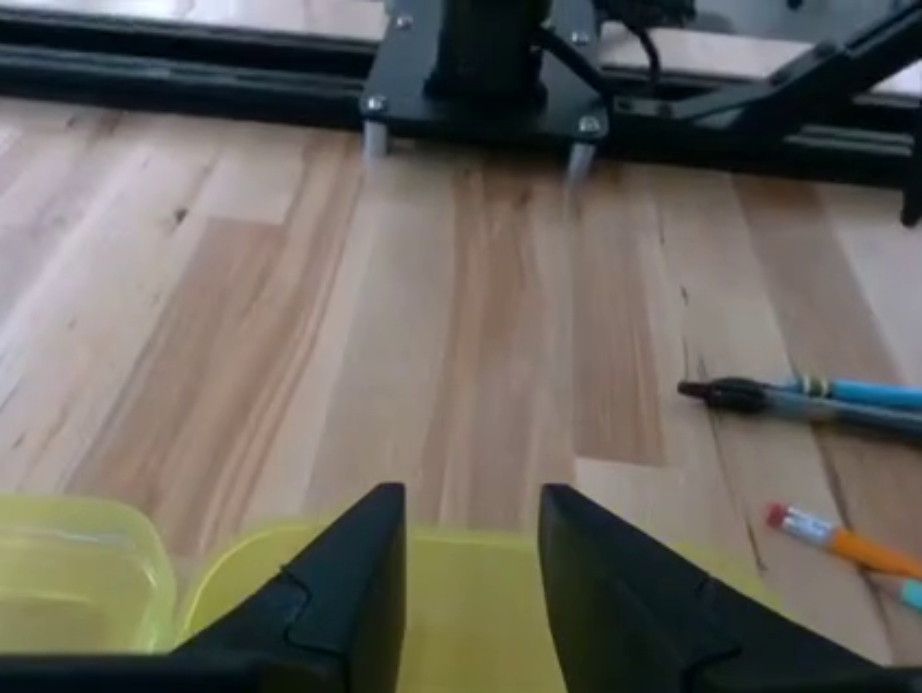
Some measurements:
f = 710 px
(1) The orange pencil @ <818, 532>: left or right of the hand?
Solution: Right
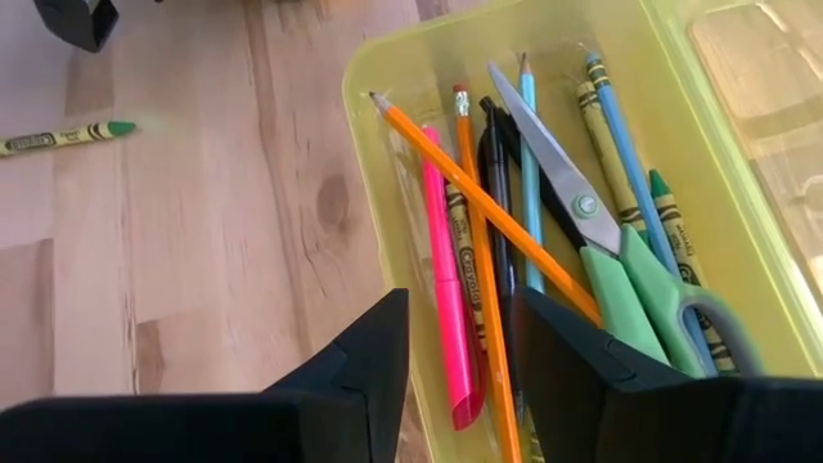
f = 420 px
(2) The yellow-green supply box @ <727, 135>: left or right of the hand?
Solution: Right
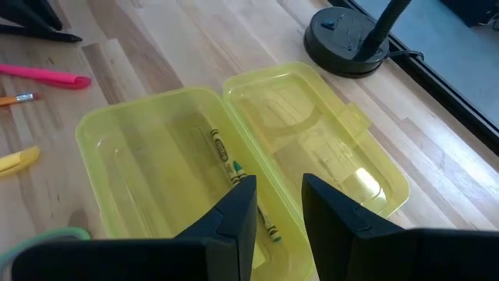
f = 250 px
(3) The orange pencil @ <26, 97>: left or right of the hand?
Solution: Left
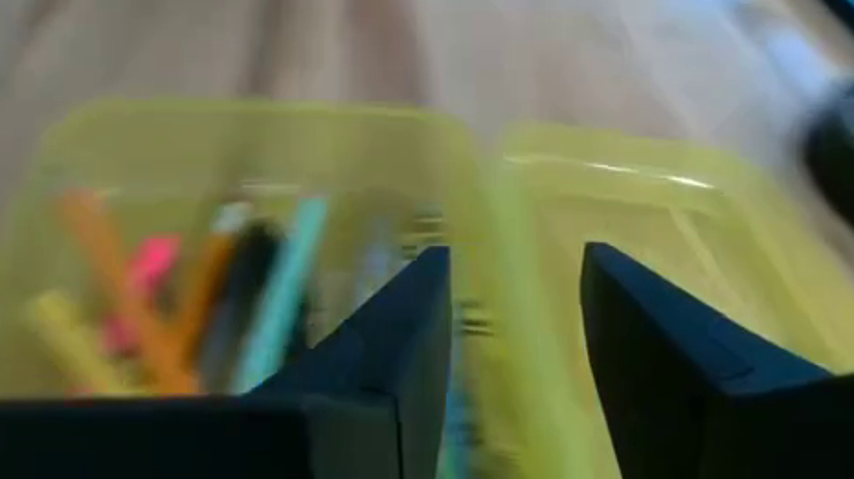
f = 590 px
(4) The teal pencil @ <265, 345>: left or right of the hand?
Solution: Left
